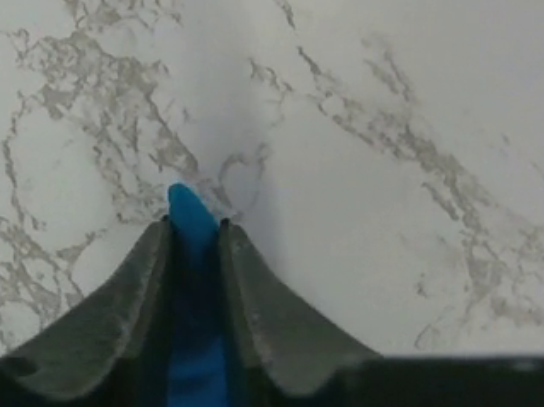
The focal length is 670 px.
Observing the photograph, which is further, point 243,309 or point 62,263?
point 62,263

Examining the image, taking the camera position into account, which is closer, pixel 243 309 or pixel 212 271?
pixel 243 309

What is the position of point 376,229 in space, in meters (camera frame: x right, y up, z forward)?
(0.024, -0.006, 0.161)

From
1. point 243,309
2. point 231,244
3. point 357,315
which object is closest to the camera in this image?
point 243,309

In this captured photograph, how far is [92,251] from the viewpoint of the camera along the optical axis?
15.2 cm

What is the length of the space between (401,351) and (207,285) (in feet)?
0.162

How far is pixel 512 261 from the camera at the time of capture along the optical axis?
166 mm

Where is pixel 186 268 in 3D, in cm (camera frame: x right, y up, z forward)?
(-1.9, -1.4, 15.0)

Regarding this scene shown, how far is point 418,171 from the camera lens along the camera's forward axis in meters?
0.162

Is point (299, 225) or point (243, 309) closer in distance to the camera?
point (243, 309)

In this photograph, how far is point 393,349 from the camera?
0.534 ft

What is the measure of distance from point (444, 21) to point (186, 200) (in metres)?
0.075

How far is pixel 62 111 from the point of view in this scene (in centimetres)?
15.0

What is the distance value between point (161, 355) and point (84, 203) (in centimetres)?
4.4

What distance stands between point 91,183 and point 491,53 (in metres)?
0.101

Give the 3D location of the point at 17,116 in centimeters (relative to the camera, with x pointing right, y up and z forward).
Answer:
(-5.9, 2.0, 14.9)

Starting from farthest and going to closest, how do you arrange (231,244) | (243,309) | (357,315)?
(357,315) > (231,244) > (243,309)

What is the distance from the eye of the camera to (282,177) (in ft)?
0.518

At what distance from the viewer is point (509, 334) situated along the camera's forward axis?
0.166 meters

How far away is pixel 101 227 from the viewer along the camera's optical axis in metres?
0.152

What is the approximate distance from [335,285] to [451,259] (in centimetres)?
2.8

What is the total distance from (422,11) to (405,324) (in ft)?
0.245

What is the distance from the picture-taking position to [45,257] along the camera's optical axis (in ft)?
0.494
